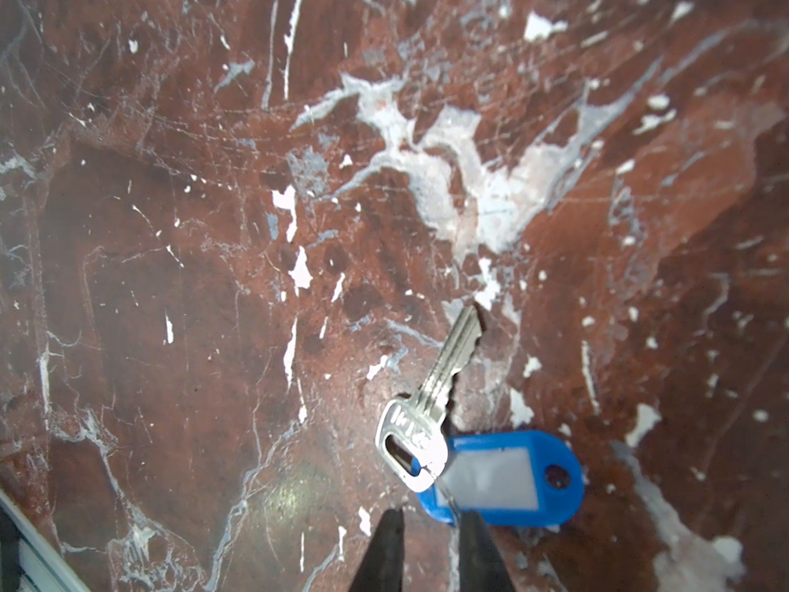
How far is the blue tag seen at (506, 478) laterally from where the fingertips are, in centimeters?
Taken left-right from the claw, the blue tag seen at (506, 478) is located 2.3 centimeters right.
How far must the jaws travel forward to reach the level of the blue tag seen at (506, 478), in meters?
The gripper's remaining advance to be level with the blue tag seen at (506, 478) is 0.008 meters.
